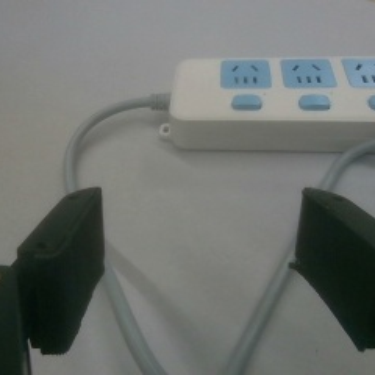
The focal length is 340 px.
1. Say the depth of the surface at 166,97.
Depth: 24.3 centimetres.
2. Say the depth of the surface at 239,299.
Depth: 17.4 centimetres.
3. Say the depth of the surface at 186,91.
Depth: 23.2 centimetres.
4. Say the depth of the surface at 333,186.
Depth: 21.1 centimetres.
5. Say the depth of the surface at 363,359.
Depth: 15.5 centimetres.
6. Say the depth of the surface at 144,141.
Depth: 24.6 centimetres.
